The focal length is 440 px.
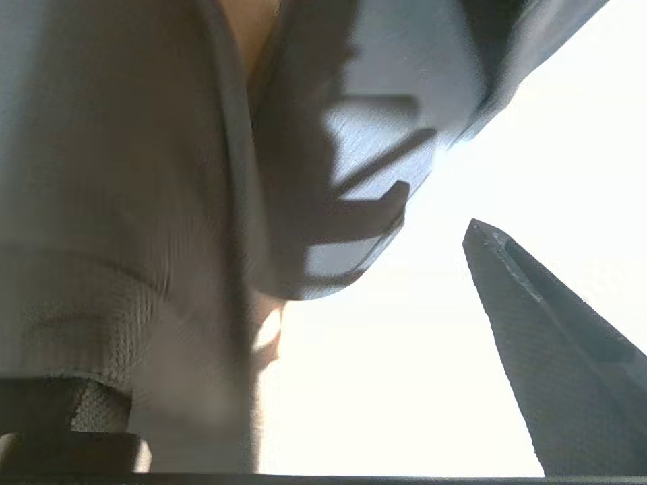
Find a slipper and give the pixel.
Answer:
(73, 203)

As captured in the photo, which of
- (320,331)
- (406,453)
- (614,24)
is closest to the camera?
(614,24)

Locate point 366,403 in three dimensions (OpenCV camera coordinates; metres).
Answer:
(0.023, 0.088, 0.239)

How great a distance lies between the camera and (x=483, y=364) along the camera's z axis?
0.231 metres

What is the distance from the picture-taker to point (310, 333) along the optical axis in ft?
0.695

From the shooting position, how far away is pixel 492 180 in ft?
0.598

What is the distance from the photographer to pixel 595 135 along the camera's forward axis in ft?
0.583

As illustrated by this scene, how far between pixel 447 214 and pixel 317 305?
0.067 m

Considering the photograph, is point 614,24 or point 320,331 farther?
point 320,331

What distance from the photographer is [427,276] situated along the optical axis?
0.662 ft

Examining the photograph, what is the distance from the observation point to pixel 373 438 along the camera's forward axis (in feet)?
0.832

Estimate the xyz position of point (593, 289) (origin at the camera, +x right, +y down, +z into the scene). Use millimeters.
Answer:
(125, 22, 214)

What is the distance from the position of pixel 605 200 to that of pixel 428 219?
0.243 feet

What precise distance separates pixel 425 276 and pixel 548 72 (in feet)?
0.303

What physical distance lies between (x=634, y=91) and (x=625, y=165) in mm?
29

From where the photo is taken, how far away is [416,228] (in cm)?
18.9

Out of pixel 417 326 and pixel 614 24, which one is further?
pixel 417 326

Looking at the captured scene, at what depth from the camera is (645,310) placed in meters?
0.223
